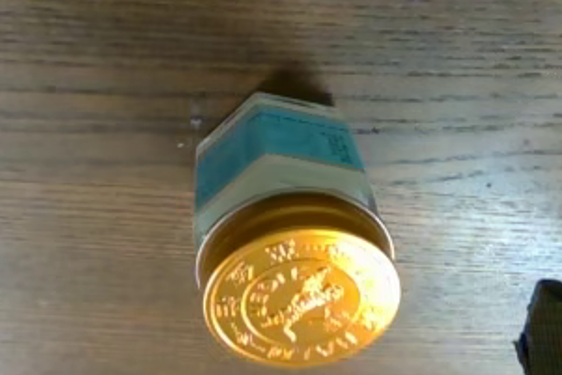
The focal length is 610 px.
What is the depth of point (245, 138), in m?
0.136
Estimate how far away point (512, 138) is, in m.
0.162
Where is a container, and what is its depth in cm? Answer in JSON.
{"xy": [295, 271], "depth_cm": 11.2}
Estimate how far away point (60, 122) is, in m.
0.156
